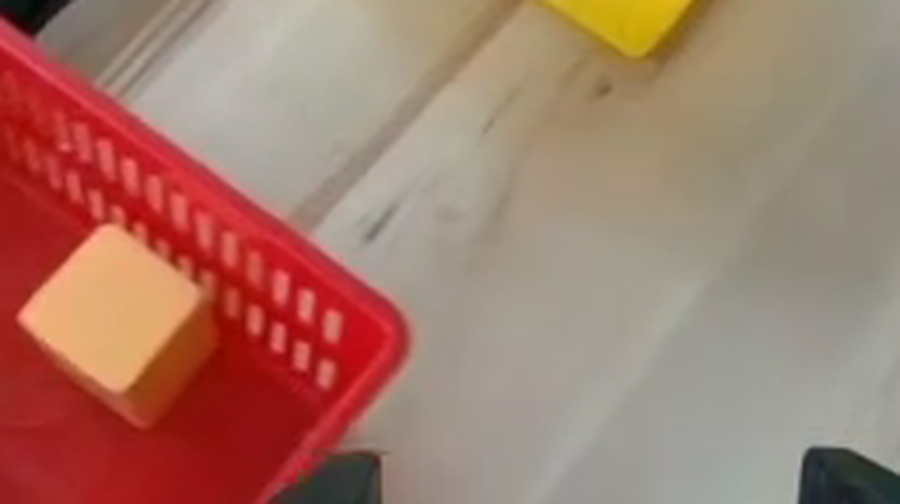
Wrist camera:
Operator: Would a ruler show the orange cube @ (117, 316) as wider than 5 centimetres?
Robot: no
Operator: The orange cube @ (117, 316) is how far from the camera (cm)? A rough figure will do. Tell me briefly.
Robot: The z-distance from the camera to the orange cube @ (117, 316) is 24 centimetres.
